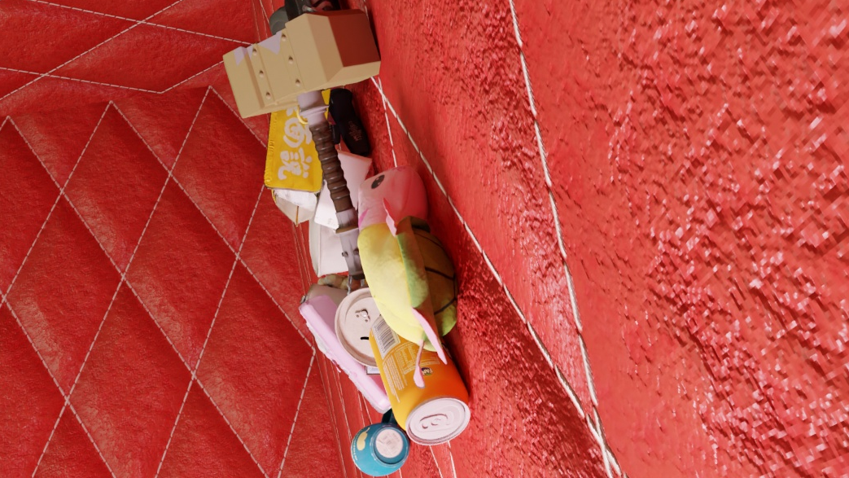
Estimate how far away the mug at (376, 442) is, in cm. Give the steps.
Edge pixels: (355, 465), (404, 432)
Physical span: about 9.5 cm
Span in pixels = sqrt((404 - 355)^2 + (465 - 432)^2) = 59 px
Focal length: about 750 px
Distance from the camera = focal length * physical span / span in pixels = 750 * 9.5 / 59 = 120.8 cm
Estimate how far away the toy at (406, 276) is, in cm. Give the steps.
Edge pixels: (377, 175), (446, 364)
Physical span: about 20.2 cm
Span in pixels = sqrt((446 - 377)^2 + (364 - 175)^2) = 201 px
Distance from the camera = focal length * physical span / span in pixels = 750 * 20.2 / 201 = 75.4 cm
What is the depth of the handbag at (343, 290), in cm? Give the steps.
Edge pixels: (345, 274), (319, 350)
Physical span: about 14.1 cm
Span in pixels = sqrt((345 - 319)^2 + (350 - 274)^2) = 80 px
Distance from the camera = focal length * physical span / span in pixels = 750 * 14.1 / 80 = 132.2 cm
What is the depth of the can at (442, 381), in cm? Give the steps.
Edge pixels: (381, 315), (425, 445)
Physical span: about 14.7 cm
Span in pixels = sqrt((425 - 381)^2 + (445 - 315)^2) = 137 px
Distance from the camera = focal length * physical span / span in pixels = 750 * 14.7 / 137 = 80.5 cm
